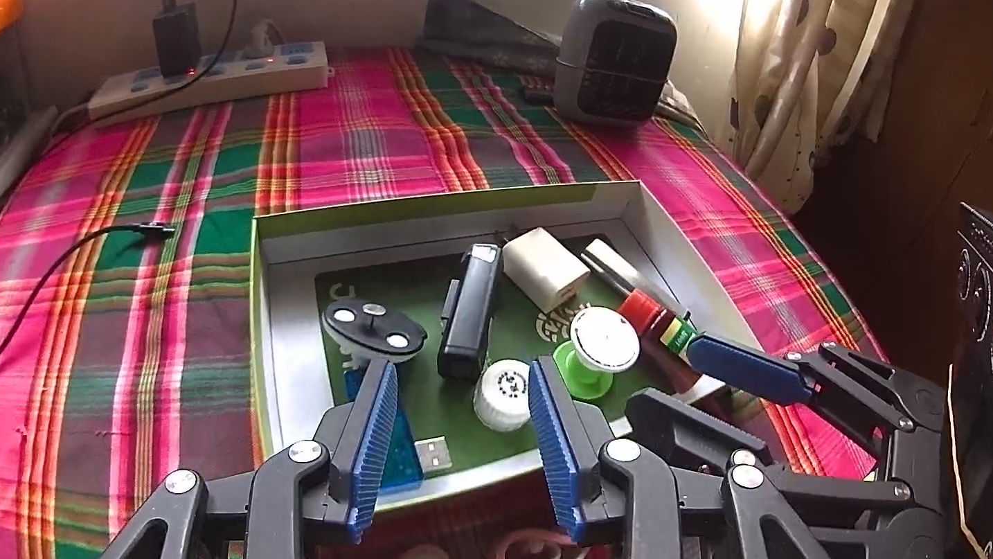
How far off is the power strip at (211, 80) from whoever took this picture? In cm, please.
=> 32.4 cm.
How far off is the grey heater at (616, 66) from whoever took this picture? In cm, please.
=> 34.9 cm.
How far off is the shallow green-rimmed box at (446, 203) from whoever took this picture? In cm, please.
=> 23.1 cm.
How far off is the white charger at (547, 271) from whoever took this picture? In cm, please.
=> 21.9 cm.
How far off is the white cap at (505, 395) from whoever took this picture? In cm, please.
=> 17.0 cm.
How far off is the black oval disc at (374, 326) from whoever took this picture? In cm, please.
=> 18.2 cm.
